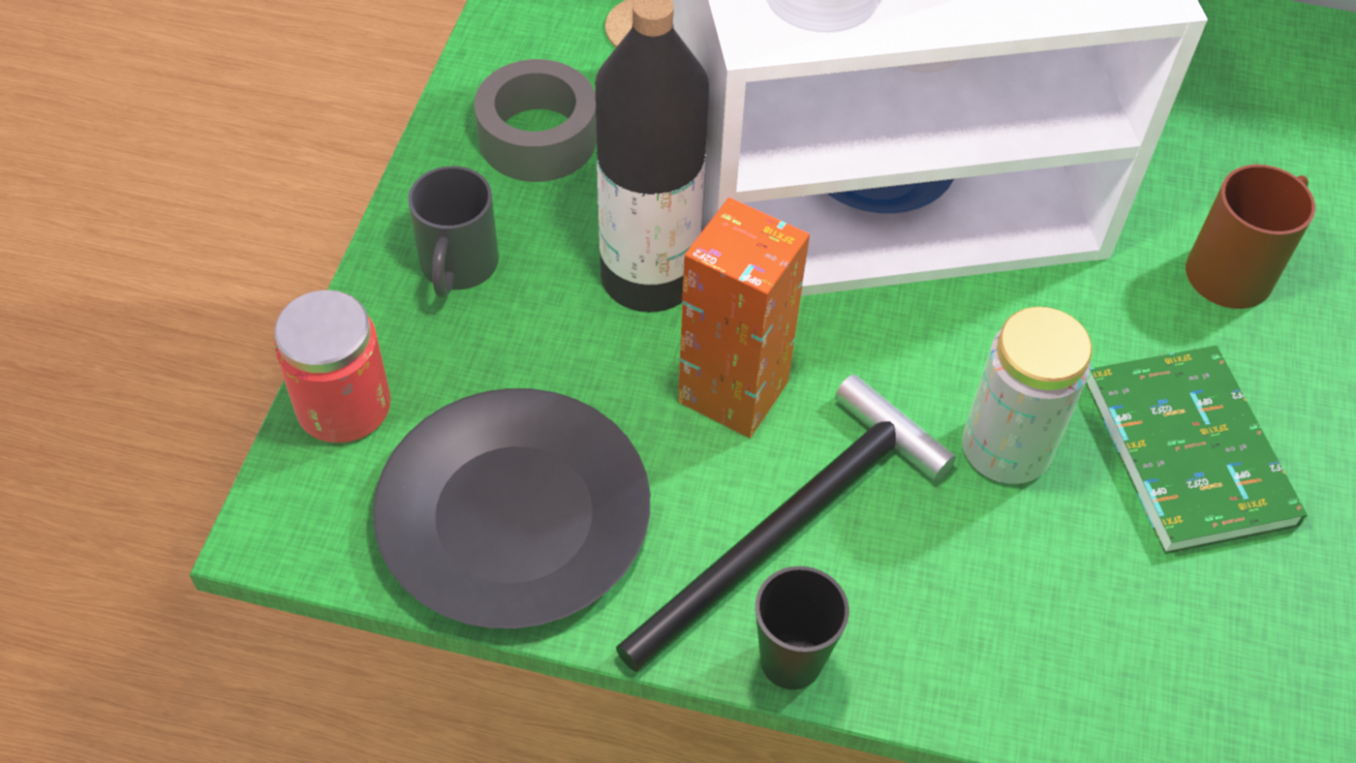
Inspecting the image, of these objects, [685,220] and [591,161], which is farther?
[591,161]

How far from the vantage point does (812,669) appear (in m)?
1.099

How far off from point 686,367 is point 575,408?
0.099 meters

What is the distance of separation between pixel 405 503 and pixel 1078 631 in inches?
21.05

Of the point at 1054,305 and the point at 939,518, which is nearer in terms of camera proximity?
the point at 939,518

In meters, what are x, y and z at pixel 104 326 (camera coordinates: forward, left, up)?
(2.319, 0.877, 0.084)

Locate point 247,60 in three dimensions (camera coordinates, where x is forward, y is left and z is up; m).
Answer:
(2.653, 0.752, 0.561)

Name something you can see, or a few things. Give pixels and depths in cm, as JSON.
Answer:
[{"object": "hammer", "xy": [792, 515], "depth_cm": 119.3}, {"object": "plate", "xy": [511, 507], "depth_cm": 121.5}]

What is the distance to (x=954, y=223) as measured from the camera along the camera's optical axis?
1.383 metres

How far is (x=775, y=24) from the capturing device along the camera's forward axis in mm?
1135

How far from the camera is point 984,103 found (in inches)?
50.49

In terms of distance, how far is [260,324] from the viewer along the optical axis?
232.9 cm

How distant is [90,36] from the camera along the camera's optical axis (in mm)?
2678

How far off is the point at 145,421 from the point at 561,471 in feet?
3.943

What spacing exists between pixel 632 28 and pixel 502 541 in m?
0.408

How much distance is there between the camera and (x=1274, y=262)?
130.2 centimetres

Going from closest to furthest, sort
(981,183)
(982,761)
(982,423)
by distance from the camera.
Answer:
(982,761)
(982,423)
(981,183)

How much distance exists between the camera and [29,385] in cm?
225.5
